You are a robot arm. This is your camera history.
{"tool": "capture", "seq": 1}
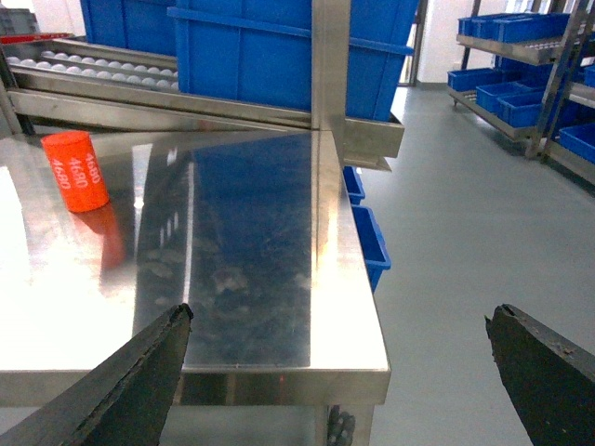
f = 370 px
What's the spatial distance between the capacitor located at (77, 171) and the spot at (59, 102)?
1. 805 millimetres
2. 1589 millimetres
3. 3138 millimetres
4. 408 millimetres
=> 4
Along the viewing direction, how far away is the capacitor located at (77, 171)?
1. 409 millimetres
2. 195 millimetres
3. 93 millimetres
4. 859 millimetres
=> 1
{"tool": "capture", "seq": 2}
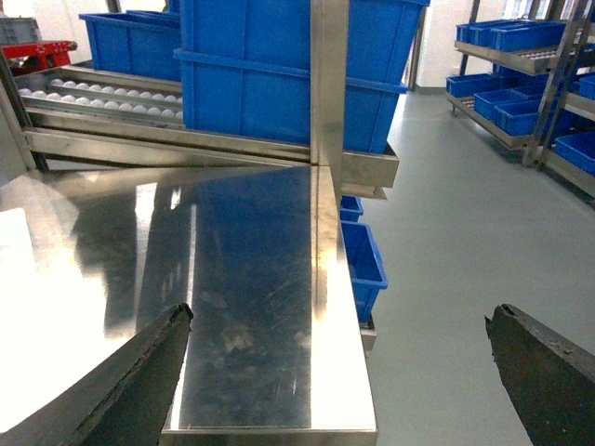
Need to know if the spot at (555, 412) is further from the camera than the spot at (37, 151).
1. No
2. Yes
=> 1
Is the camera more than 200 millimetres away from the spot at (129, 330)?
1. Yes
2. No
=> 1
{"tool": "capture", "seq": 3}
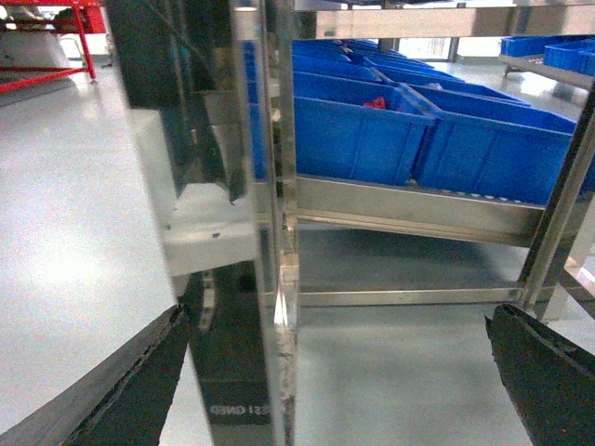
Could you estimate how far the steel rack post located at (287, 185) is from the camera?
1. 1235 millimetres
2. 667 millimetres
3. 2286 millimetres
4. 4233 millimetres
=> 2
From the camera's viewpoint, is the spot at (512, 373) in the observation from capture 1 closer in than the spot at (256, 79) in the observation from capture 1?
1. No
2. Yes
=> 2
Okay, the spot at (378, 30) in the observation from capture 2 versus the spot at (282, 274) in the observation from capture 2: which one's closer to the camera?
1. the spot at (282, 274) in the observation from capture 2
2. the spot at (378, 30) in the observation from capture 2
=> 1
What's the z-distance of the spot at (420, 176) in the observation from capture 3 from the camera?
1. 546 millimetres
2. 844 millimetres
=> 2
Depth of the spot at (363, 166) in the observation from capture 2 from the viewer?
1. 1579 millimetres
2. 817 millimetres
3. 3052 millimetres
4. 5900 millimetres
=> 2
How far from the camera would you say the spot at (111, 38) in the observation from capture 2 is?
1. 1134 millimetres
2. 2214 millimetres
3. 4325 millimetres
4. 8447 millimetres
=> 1
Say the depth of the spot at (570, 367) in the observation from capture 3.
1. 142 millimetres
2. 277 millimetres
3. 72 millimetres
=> 3
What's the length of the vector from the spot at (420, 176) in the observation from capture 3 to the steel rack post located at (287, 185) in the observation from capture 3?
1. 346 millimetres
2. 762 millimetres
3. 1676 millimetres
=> 1
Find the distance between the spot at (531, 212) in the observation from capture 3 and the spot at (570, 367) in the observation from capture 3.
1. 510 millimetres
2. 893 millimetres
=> 2
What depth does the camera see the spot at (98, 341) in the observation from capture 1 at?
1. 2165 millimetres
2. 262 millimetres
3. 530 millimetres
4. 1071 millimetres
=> 2
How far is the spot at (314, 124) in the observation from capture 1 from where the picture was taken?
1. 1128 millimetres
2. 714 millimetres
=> 2
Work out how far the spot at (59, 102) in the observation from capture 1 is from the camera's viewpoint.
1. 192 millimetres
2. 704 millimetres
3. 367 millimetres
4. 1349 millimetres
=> 2
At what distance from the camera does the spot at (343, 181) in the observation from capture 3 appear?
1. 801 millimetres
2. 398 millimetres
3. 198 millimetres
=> 1
